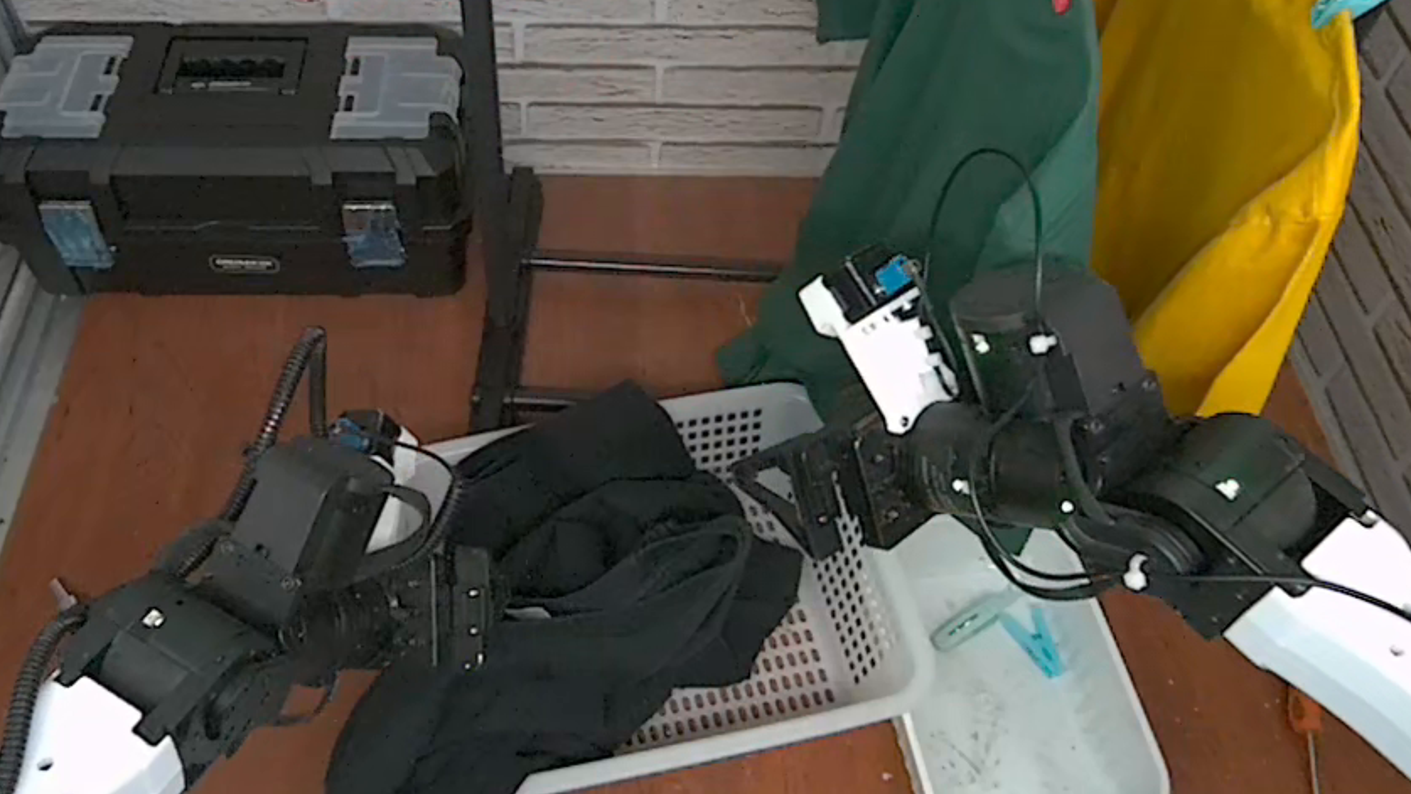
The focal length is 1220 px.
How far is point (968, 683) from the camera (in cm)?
90.4
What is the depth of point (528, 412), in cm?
105.7
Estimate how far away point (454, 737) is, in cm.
76.1
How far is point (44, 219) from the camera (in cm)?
102.4
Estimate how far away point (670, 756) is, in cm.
77.1
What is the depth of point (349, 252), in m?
1.049
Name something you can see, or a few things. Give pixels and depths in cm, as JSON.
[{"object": "black t-shirt", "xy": [595, 538], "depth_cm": 88.5}, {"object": "teal clothespin lower black shirt", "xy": [1030, 627], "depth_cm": 93.3}, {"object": "green t-shirt", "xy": [953, 51], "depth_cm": 72.9}, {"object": "black toolbox", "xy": [238, 159], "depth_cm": 100.7}, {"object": "black clothes rack", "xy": [513, 263], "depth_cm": 111.5}, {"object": "yellow t-shirt", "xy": [1219, 132], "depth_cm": 70.8}]
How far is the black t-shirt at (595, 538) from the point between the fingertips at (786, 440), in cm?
21.7
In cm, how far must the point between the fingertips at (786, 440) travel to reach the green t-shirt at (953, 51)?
25.3
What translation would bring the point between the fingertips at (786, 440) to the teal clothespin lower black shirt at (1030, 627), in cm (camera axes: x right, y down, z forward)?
22.1, 16.7, 21.1
